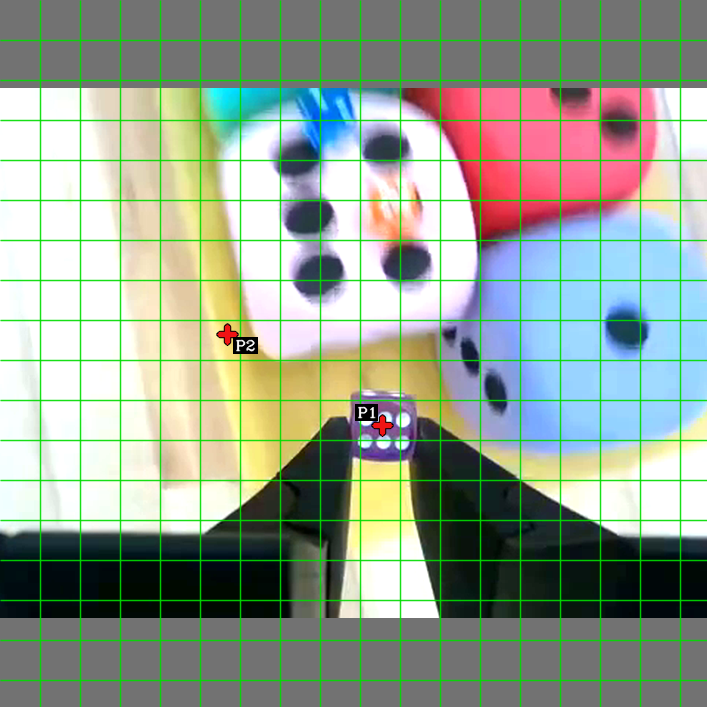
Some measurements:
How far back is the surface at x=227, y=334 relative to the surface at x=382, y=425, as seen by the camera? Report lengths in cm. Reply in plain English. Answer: Approximately 12.6cm.
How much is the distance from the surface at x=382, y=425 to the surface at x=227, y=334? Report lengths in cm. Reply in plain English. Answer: Roughly 14.4cm in a straight line.
